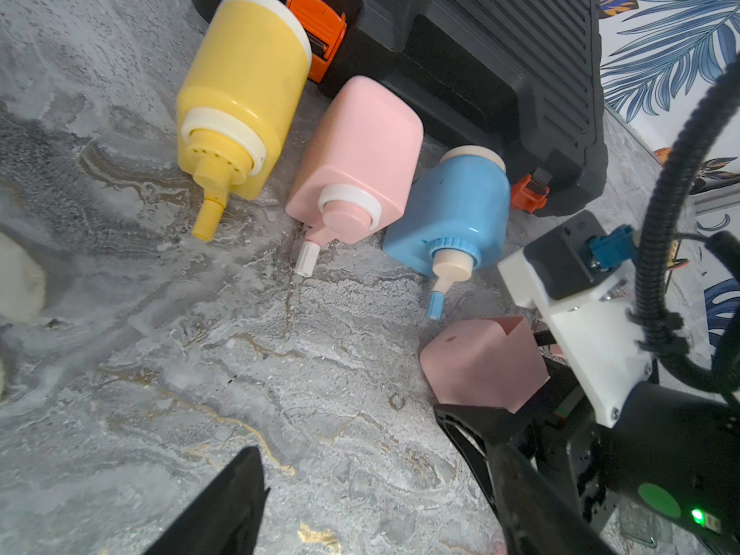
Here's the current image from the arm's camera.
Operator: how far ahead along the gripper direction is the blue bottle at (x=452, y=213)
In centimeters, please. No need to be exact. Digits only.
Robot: 14
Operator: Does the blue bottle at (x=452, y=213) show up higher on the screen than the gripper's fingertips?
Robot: yes
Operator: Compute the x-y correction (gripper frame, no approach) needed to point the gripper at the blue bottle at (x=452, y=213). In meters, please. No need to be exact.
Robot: right 0.04, then up 0.03
